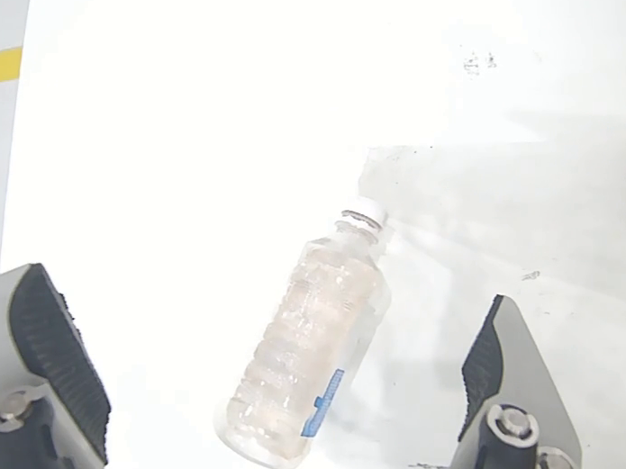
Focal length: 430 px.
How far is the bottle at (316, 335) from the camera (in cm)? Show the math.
True size ≈ 18.0 cm
Endpoints: (254, 461), (380, 207)
Apparent size = √((380 - 254)² + (461 - 207)²) = 284 px
Depth = focal length × true size / apparent size = 430 × 18.0 / 284 = 27.3 cm
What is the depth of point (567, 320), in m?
0.290
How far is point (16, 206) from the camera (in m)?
0.383
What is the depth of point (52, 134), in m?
0.387
